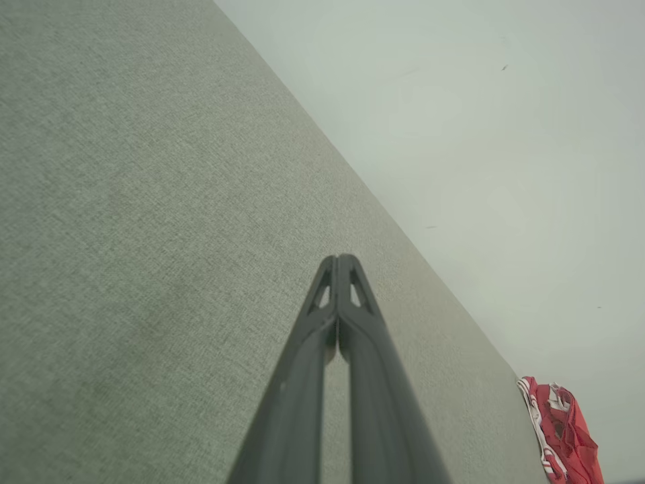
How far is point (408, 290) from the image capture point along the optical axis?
15.22 inches

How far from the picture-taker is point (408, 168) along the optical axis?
2.069 feet

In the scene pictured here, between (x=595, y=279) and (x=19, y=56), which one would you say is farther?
(x=595, y=279)

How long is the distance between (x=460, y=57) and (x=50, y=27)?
536 mm

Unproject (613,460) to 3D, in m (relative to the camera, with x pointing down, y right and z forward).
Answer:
(0.724, 0.965, 0.966)

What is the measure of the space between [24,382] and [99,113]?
152 millimetres

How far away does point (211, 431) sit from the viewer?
0.156 metres

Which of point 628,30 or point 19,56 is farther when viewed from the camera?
point 628,30

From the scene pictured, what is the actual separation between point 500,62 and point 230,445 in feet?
2.063

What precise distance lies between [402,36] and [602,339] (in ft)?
2.709

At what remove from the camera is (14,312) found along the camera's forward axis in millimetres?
125

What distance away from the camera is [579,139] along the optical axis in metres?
0.550

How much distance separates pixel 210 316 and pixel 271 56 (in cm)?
53.7

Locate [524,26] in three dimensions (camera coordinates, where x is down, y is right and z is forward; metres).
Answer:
(-0.333, 0.311, 0.491)

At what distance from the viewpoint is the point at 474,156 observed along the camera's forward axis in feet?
1.960

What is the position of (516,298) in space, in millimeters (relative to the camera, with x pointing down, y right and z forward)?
(132, 451, 734)

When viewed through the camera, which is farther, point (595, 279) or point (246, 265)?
point (595, 279)

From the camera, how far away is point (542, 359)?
31.85 inches

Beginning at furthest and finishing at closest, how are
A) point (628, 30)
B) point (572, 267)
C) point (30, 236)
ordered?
point (572, 267) > point (628, 30) > point (30, 236)

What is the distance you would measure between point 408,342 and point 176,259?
0.234 meters

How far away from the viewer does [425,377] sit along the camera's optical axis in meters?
0.313

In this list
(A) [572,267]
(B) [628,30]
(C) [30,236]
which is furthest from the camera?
(A) [572,267]

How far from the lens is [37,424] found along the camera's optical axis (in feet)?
0.376
